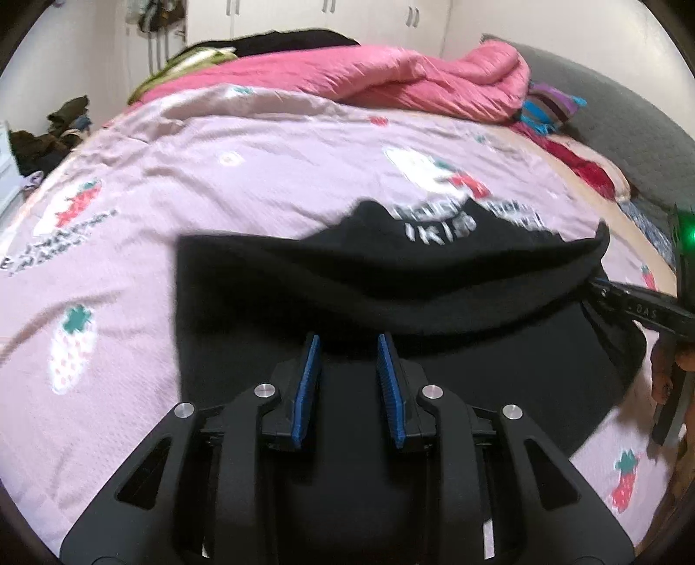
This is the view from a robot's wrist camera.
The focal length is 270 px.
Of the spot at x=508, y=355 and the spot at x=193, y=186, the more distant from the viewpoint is the spot at x=193, y=186.
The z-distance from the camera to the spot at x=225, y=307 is 5.3 in.
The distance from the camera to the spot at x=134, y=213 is 8.5 in.
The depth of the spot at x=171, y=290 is 6.7 in.
